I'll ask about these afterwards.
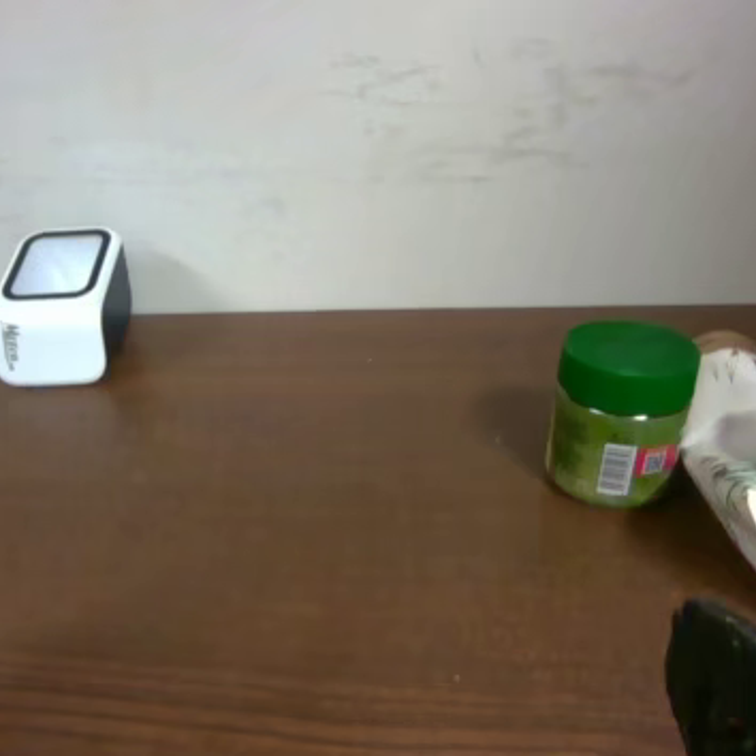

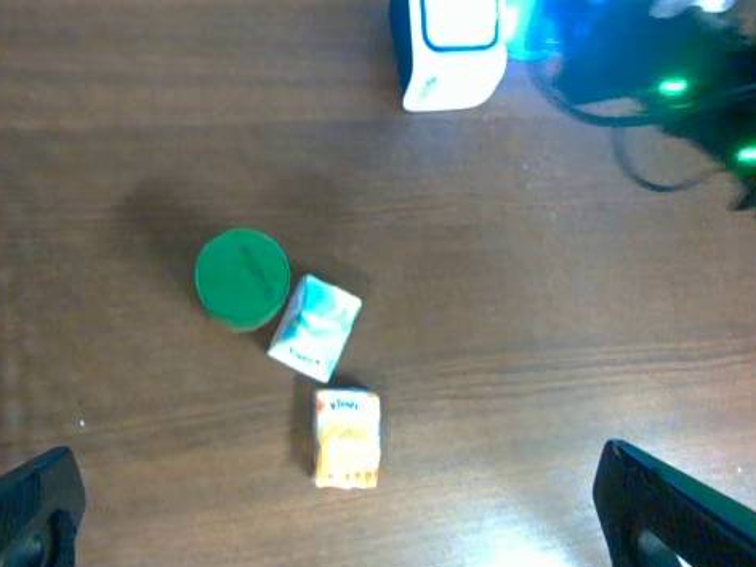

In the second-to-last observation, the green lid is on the right.
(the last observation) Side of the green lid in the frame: left.
